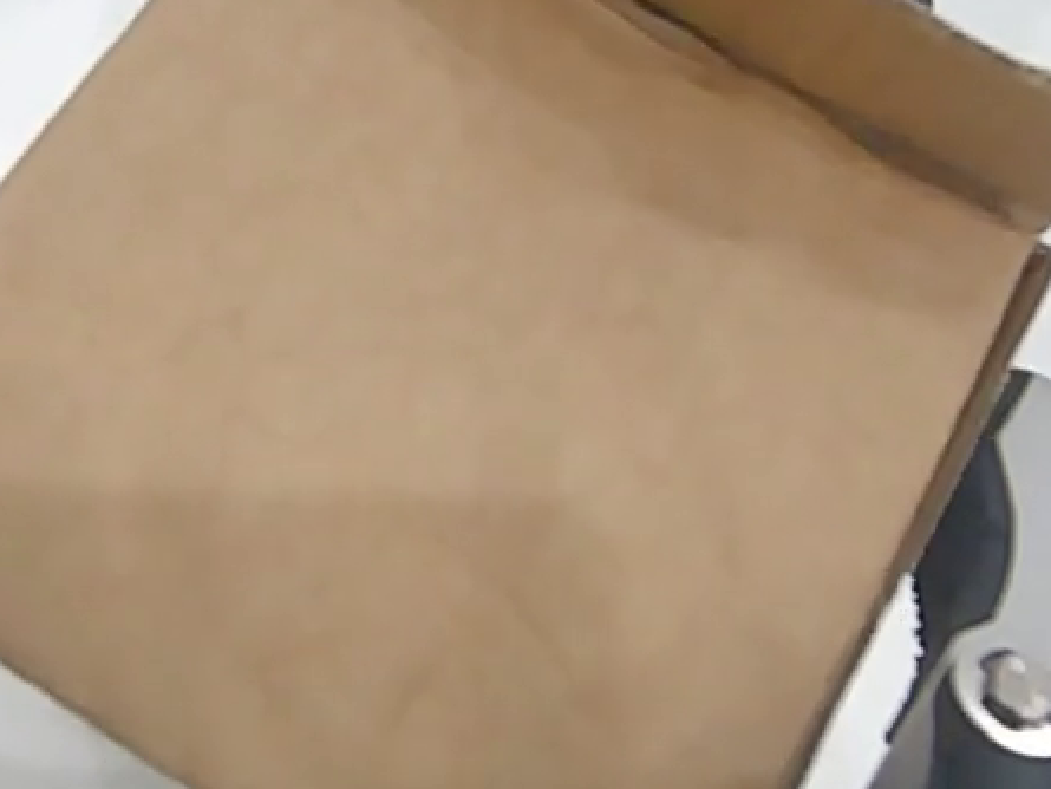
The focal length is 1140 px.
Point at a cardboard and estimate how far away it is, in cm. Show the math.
Pixel: (468, 372)
Opposite edges: (49, 127), (889, 591)
Size in the image = √((889 − 49)² + (591 − 127)²) = 960 px
True size ≈ 8.5 cm
Depth = focal length × true size / size in the image = 1140 × 8.5 / 960 = 10.1 cm
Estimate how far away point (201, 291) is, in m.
0.100
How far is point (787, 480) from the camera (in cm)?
9.7
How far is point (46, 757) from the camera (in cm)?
15.5
